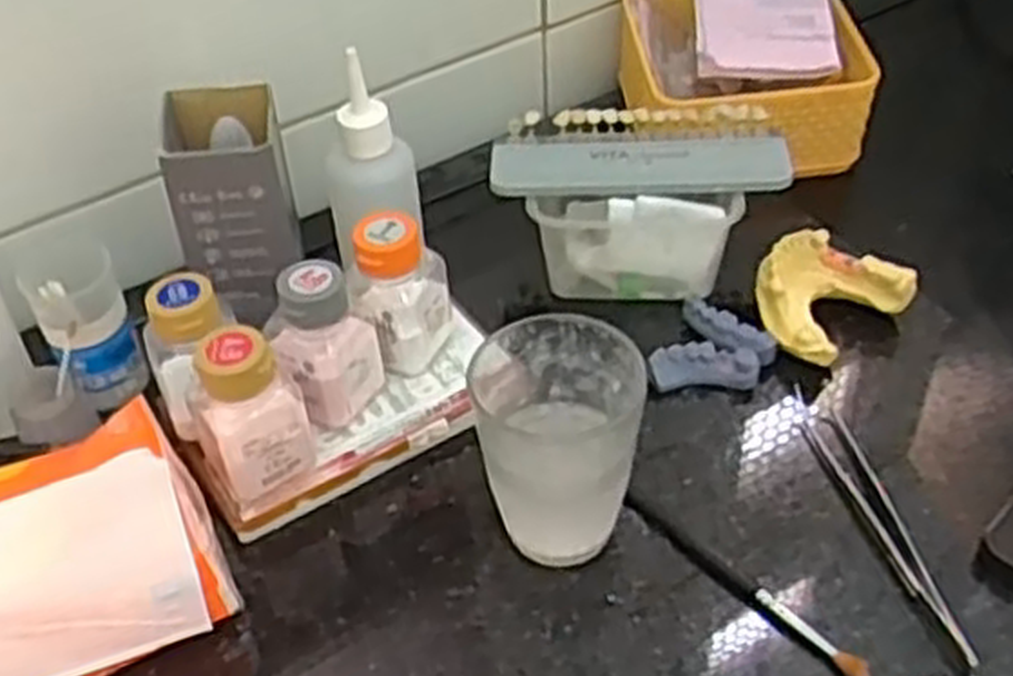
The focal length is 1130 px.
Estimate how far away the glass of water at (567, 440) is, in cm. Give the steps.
Opposite edges: (556, 312), (556, 569)
Actual size ~ 10.6 cm
Size in the image = 569 - 312 = 257 px
Distance from the camera = focal length * actual size / size in the image = 1130 * 10.6 / 257 = 46.6 cm
